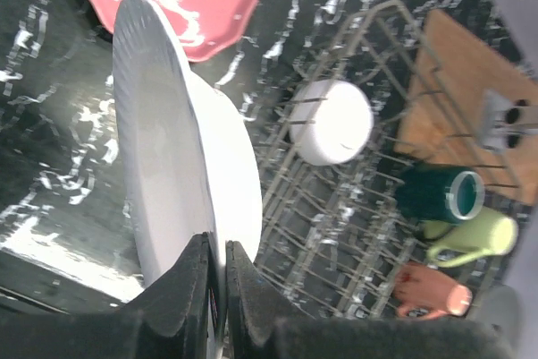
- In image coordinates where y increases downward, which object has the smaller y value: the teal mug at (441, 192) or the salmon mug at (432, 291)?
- the teal mug
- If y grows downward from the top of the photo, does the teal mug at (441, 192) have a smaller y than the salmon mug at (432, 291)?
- yes
